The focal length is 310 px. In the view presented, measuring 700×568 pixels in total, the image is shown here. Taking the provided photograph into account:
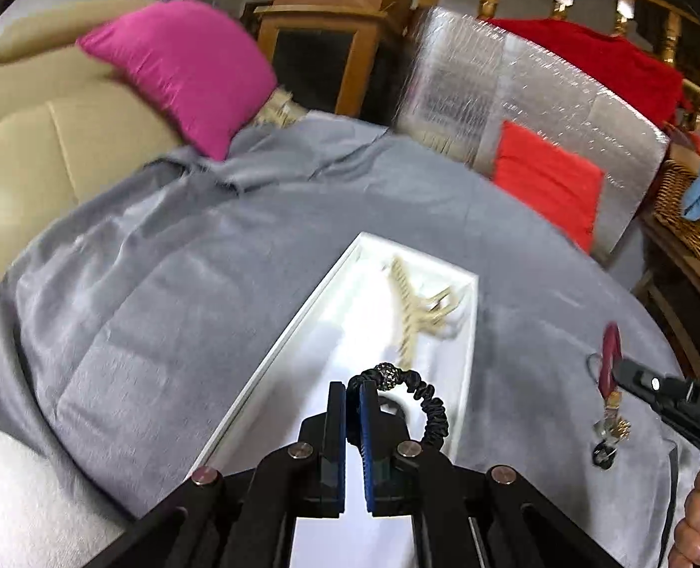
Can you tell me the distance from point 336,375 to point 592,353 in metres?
0.380

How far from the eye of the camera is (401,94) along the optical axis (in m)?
0.937

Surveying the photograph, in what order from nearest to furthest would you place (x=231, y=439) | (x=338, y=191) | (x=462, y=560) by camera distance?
(x=462, y=560) → (x=231, y=439) → (x=338, y=191)

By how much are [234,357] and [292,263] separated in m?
0.136

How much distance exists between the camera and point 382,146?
0.637 m

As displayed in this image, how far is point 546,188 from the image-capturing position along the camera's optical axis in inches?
30.47

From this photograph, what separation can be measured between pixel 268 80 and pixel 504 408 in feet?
2.532

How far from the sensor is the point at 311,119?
24.15 inches

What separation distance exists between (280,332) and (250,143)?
41.9cm

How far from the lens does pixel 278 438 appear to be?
0.187m

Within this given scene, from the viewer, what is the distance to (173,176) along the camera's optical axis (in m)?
0.428

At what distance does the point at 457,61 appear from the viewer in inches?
31.27

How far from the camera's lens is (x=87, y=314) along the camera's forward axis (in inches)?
8.59

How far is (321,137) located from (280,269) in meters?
0.395

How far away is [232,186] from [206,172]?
0.051 meters

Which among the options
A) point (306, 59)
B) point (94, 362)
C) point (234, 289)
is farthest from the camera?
point (306, 59)

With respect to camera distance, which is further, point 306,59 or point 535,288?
point 306,59

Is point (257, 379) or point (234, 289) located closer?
point (257, 379)

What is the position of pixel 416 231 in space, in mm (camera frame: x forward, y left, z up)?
(469, -103, 84)

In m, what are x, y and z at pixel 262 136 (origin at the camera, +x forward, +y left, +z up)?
(0.533, 0.168, 0.292)

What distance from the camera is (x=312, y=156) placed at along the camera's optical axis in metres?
0.567

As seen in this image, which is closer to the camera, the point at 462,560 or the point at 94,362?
the point at 462,560

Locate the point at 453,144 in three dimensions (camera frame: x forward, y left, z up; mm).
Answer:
(988, -373, 515)
